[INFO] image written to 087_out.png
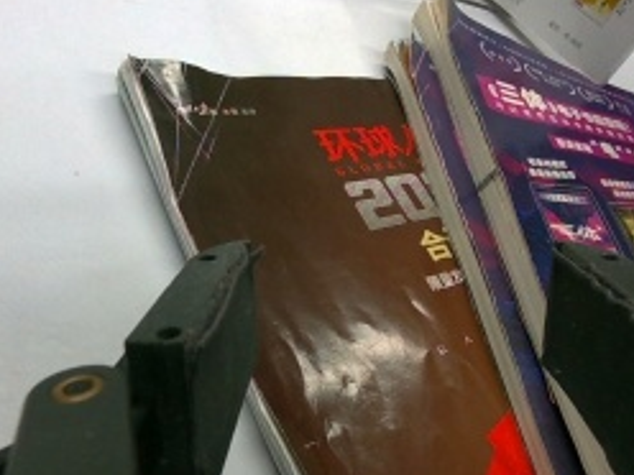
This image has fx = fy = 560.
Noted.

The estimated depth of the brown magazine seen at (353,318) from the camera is 7.0 inches.
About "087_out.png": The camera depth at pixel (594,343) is 3.3 inches.
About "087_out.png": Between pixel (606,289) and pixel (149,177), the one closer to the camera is pixel (606,289).
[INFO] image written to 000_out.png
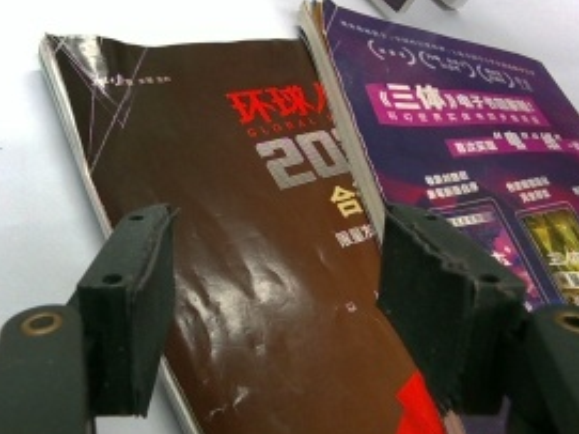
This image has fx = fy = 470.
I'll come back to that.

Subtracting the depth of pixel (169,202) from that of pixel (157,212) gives -2.3 inches.
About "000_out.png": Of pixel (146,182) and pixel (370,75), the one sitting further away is pixel (370,75).
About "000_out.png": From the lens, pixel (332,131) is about 8.1 inches away.
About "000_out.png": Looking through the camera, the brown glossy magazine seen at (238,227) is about 6.3 inches away.
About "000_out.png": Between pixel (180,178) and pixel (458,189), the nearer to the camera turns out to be pixel (180,178).
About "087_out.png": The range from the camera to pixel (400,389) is 6.6 inches.
